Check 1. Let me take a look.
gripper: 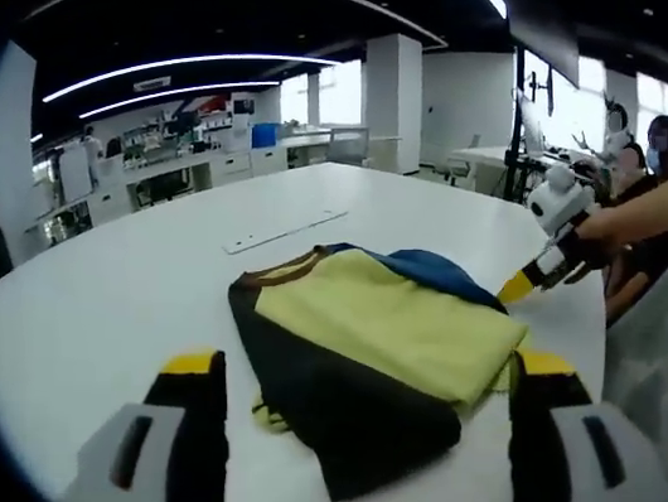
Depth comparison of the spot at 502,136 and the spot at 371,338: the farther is the spot at 502,136.
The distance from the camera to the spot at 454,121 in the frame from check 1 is 452 centimeters.
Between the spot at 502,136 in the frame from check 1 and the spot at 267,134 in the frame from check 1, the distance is 422 centimeters.
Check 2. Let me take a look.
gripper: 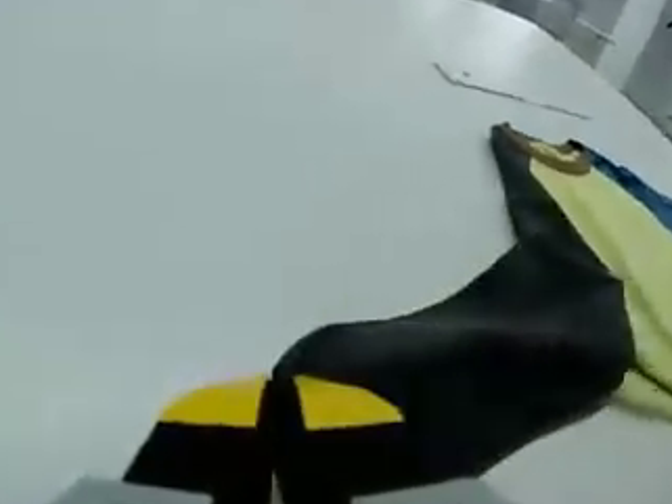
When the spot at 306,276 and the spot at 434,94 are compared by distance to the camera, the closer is the spot at 306,276.
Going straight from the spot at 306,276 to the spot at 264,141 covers 11 centimeters.
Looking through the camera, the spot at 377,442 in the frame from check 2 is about 9 centimeters away.
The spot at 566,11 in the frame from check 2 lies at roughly 228 centimeters from the camera.
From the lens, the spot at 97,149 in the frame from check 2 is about 22 centimeters away.
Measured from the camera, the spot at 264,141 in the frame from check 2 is 28 centimeters away.
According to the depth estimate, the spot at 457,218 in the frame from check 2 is 29 centimeters from the camera.
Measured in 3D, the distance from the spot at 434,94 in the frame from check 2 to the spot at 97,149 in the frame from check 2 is 33 centimeters.
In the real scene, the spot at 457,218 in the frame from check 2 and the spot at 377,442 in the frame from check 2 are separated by 22 centimeters, point to point.
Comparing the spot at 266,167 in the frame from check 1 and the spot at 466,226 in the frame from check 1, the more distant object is the spot at 266,167 in the frame from check 1.
